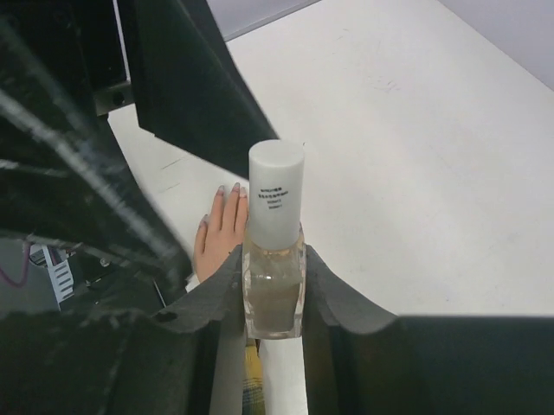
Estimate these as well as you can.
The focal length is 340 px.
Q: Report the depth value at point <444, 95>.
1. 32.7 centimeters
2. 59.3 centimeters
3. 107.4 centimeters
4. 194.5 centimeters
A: 2. 59.3 centimeters
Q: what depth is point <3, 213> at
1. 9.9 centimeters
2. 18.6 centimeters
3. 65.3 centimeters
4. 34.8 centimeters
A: 1. 9.9 centimeters
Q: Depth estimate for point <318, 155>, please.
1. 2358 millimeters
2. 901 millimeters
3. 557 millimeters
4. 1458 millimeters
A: 3. 557 millimeters
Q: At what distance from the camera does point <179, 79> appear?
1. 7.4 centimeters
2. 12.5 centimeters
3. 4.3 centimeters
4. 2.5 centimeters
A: 2. 12.5 centimeters
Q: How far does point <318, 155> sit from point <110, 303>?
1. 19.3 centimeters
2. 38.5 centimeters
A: 2. 38.5 centimeters
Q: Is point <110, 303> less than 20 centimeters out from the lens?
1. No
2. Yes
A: 1. No
